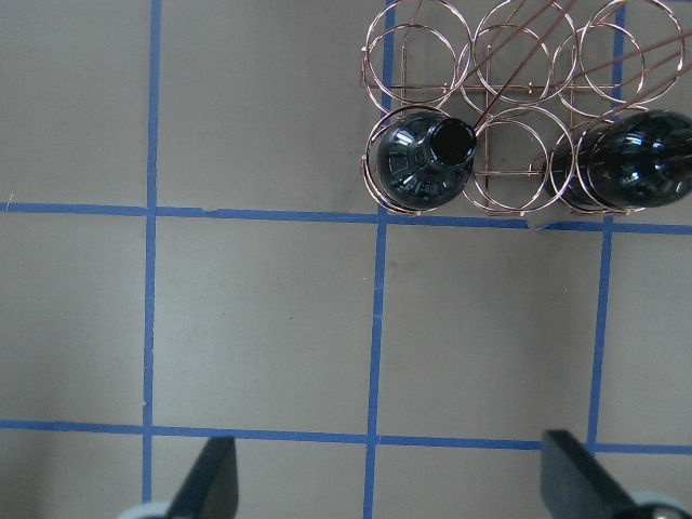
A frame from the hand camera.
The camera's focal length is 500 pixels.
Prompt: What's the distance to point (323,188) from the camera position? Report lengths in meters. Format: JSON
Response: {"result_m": 0.527}

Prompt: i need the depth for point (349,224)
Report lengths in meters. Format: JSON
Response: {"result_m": 0.529}

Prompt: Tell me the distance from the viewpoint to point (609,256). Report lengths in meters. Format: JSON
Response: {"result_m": 0.528}

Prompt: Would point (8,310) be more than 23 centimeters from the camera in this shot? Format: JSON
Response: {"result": true}

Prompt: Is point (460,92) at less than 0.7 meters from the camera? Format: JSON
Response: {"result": true}

